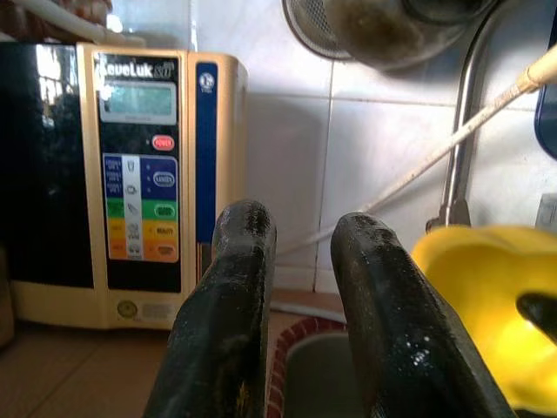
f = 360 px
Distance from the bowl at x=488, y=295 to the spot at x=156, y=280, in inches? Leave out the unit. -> 11.1
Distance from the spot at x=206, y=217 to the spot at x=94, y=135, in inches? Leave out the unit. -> 4.9
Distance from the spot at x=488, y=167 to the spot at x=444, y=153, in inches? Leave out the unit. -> 4.8
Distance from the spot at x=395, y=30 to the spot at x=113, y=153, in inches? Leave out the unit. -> 11.9
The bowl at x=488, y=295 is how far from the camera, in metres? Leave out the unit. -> 0.211
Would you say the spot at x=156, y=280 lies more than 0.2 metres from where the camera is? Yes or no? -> Yes.
